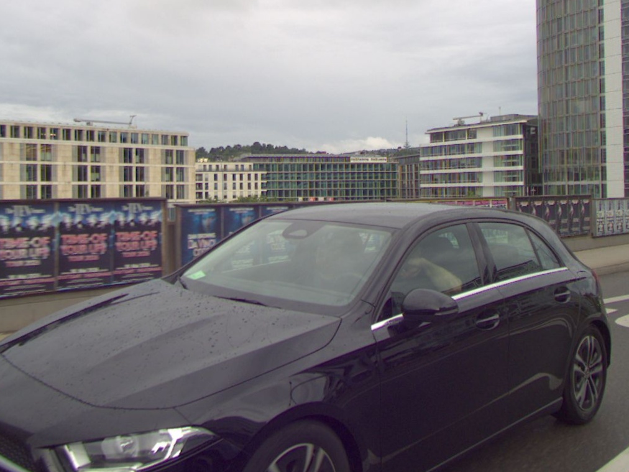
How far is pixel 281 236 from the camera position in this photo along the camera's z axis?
420cm

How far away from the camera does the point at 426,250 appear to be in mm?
3841

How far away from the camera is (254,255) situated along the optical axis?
4037 mm

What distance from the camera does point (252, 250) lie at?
4.07 meters

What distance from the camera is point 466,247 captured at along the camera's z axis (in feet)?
17.5

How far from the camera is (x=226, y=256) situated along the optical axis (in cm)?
396

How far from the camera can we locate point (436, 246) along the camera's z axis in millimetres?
3803

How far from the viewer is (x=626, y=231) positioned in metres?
17.1
